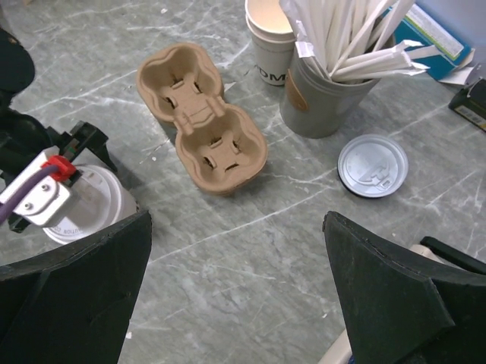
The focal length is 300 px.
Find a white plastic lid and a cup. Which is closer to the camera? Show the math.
White plastic lid: pixel (372, 162), depth ≈ 43.0 cm
Cup: pixel (272, 34), depth ≈ 35.2 cm
Comparison: 35.2 < 43.0
Answer: cup
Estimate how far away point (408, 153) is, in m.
0.458
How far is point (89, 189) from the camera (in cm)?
30.5
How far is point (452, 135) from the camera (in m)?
0.467
